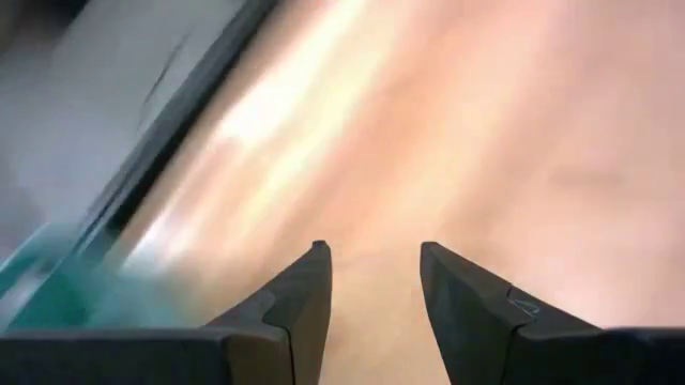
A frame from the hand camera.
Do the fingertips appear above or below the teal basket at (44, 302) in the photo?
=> The fingertips appear above the teal basket at (44, 302) in the photo.
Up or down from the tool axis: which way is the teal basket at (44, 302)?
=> You'd move down.
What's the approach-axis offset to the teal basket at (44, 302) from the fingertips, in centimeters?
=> It's 10.6 centimeters.
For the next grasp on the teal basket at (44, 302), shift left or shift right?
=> Should be left.
